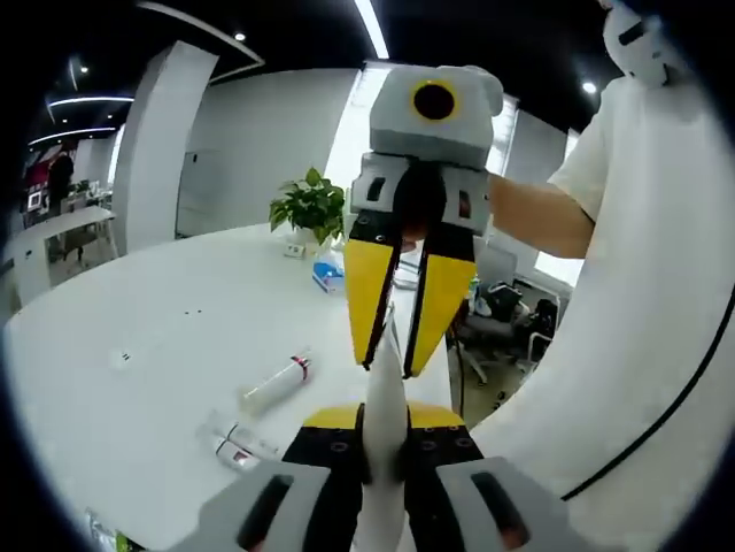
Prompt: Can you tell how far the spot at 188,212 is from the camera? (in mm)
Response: 2563 millimetres

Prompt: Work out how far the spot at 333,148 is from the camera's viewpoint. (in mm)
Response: 2213 millimetres

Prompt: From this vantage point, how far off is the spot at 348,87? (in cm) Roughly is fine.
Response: 198 centimetres

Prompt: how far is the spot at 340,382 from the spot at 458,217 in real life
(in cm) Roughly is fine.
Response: 39 centimetres

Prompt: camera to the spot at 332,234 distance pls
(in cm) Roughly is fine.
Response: 97 centimetres

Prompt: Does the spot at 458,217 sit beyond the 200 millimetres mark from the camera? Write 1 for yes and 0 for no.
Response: 0

